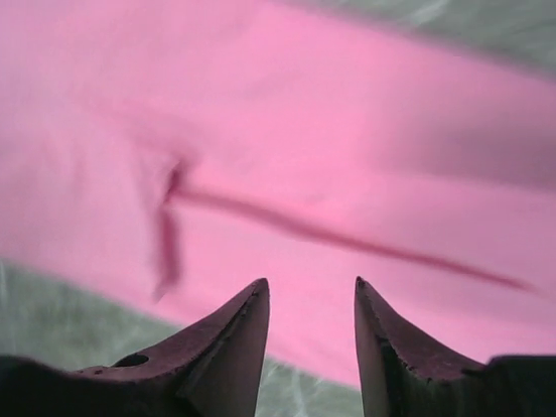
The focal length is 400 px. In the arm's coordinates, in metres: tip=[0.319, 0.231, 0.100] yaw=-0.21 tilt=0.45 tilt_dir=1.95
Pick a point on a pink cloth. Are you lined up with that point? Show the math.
Pink cloth: pixel (191, 150)
Spot straight below the gripper: (356, 200)
Offset right in the picture ≈ -0.099 m
Offset up in the picture ≈ 0.022 m
Picture right, in the arm's axes = (cos(yaw), sin(yaw)) = (cos(-0.21), sin(-0.21)) = (0.978, -0.208)
Picture up, in the arm's axes = (-sin(yaw), cos(yaw)) = (0.208, 0.978)
Move = offset right × picture right + offset up × picture up = -0.099 × (0.978, -0.208) + 0.022 × (0.208, 0.978) = (-0.092, 0.042) m
Goal = tip + move = (0.319, 0.231) + (-0.092, 0.042) = (0.227, 0.273) m
Length of the move = √((-0.092)² + 0.042²) = 0.101 m
Lined up (within 0.02 m)? 0.101 ≥ 0.02, so no
